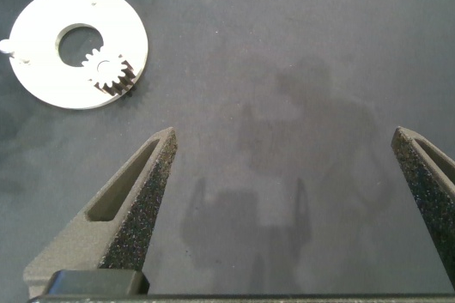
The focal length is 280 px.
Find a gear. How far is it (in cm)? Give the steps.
Position in the image: (109, 67)
Edge pixels: (91, 54), (127, 90)
Size in pixels = √((127 - 91)² + (90 - 54)²) = 51 px
True size ≈ 5.1 cm
Distance from the camera = focal length · true size / size in pixels = 280 · 5.1 / 51 = 28.0 cm
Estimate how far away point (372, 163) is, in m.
0.308
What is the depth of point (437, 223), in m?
0.093
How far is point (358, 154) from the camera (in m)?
0.308
